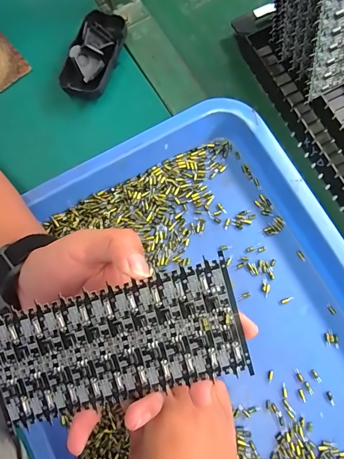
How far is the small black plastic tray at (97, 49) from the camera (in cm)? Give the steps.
Endpoints: (109, 13), (79, 98)
Physical size ≈ 10.9 cm
Apparent size = √((109 − 79)² + (98 − 13)²) = 90 px
Focal length ≈ 350 px
Depth = focal length × physical size / apparent size = 350 × 10.9 / 90 = 42.4 cm
